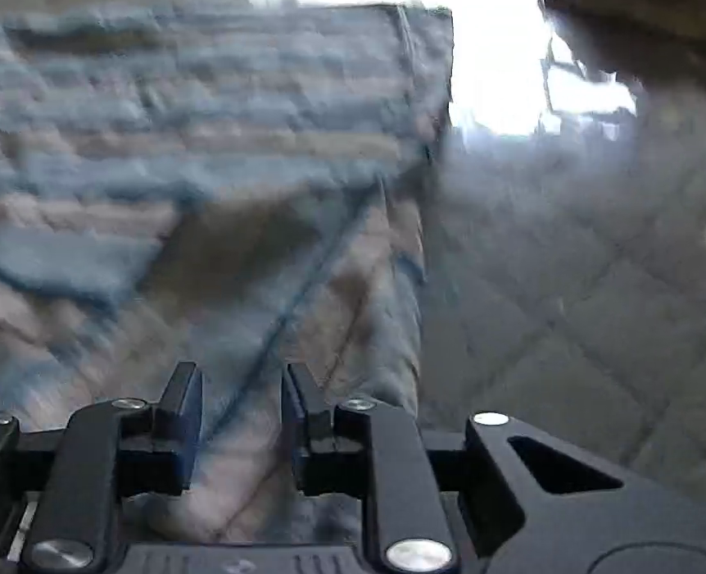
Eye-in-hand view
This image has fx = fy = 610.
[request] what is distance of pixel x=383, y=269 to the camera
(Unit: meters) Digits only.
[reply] 0.212
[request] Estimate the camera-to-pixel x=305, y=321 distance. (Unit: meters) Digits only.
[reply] 0.202
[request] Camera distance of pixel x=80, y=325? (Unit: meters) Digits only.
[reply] 0.203
